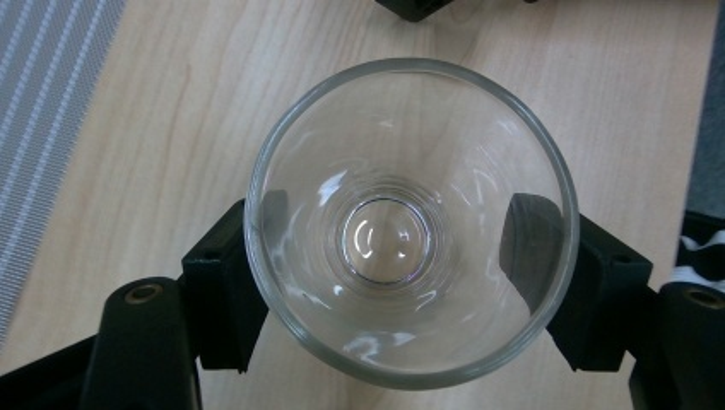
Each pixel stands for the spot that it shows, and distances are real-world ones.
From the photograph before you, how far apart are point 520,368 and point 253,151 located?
0.547 feet

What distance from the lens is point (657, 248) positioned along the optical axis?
17.7cm

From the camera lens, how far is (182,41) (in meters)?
0.20

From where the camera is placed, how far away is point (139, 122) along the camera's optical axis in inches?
7.55

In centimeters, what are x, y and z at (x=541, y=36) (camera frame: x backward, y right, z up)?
(-19.1, 9.4, 8.7)

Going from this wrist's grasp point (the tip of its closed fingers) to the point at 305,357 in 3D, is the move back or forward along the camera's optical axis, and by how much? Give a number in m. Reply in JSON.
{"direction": "forward", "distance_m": 0.063}

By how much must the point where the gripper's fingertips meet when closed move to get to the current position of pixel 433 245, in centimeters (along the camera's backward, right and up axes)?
(-5.4, 2.2, -1.2)

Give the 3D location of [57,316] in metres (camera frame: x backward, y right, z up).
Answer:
(-0.181, -0.150, -0.056)

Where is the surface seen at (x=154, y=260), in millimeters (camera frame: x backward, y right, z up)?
(-183, -103, -28)

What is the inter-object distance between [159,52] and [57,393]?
0.608 ft

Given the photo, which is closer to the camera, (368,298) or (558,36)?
(368,298)

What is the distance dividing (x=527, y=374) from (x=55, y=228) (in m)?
0.24

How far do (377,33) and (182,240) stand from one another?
146 millimetres

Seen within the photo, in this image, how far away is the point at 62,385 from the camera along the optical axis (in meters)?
0.06

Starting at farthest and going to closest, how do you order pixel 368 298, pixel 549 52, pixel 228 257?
pixel 549 52 > pixel 368 298 > pixel 228 257

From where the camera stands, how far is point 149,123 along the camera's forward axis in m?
0.19

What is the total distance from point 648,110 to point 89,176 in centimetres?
28.7

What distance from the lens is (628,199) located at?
0.591 feet

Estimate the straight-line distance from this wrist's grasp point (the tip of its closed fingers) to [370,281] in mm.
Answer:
65

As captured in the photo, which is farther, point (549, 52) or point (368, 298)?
point (549, 52)

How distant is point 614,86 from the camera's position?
0.19 meters

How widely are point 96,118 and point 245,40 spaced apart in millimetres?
88

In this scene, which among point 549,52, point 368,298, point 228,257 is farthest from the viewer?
point 549,52

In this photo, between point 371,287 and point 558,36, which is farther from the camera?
point 558,36

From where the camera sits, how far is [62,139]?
192 millimetres

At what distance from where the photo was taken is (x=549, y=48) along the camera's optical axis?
0.19 m

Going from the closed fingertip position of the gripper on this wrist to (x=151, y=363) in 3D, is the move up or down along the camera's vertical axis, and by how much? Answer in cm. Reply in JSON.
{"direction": "down", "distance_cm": 1.6}
